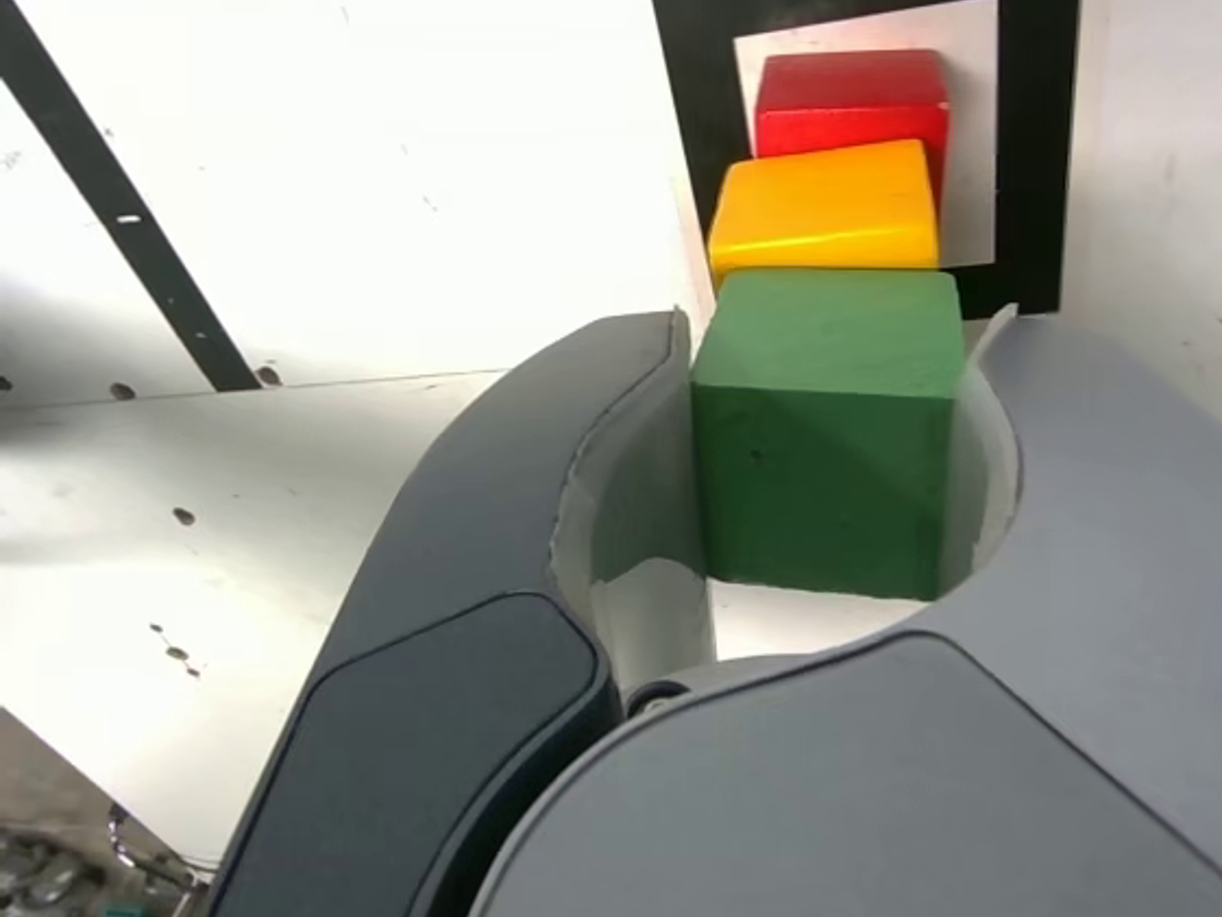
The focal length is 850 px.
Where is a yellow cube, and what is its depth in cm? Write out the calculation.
Pixel: (828, 208)
Opposite edges: (714, 219), (936, 203)
Apparent span = sqrt((936 - 714)**2 + (219 - 203)**2) = 223 px
Physical span ~ 4.1 cm
Distance = focal length * physical span / apparent span = 850 * 4.1 / 223 = 15.6 cm
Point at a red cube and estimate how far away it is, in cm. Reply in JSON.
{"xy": [854, 101], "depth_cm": 18.0}
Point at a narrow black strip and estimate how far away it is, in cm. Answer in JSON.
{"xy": [110, 203], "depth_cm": 26.2}
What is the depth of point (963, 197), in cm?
22.4
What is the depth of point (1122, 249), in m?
0.227
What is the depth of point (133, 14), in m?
0.224
